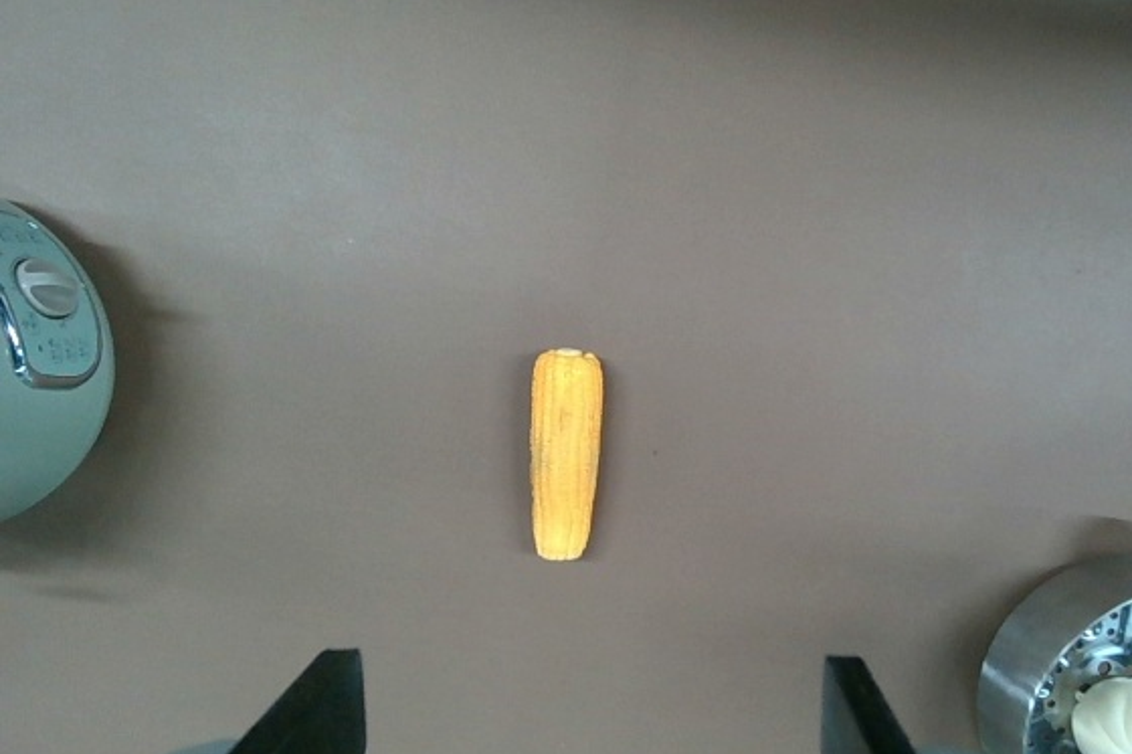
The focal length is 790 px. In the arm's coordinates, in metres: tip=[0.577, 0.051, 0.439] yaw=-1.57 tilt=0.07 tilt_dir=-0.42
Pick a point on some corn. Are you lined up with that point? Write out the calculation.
Corn: at (562, 387)
Where the gripper would land: (616, 437)
Gap right in the image ≈ -0.037 m
Gap up in the image ≈ 0.042 m
Image right, in the arm's axes = (cos(yaw), sin(yaw)) = (cos(-1.57), sin(-1.57)) = (0.001, -1.000)
Image up, in the arm's axes = (-sin(yaw), cos(yaw)) = (1.000, 0.001)
Move = gap right * image right + gap up * image up = -0.037 * (0.001, -1.000) + 0.042 * (1.000, 0.001) = (0.042, 0.037) m
Target = tip + move = (0.577, 0.051) + (0.042, 0.037) = (0.619, 0.088) m
Distance to move = sqrt(0.042^2 + 0.037^2) = 0.056 m
Lined up (within 0.02 m)? 0.056 >= 0.02, so no
